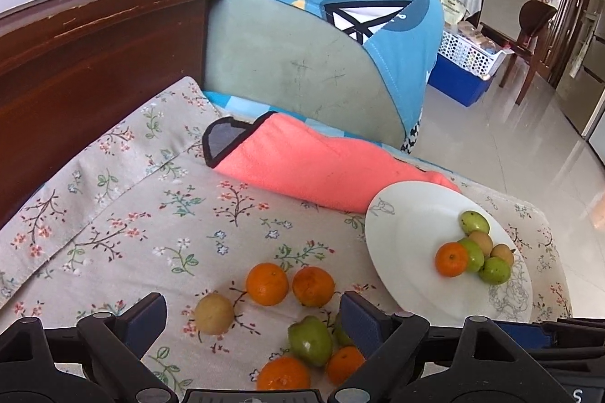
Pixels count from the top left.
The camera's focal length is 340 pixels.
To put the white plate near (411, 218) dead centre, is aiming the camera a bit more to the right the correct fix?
yes
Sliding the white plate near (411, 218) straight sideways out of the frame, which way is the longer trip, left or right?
left
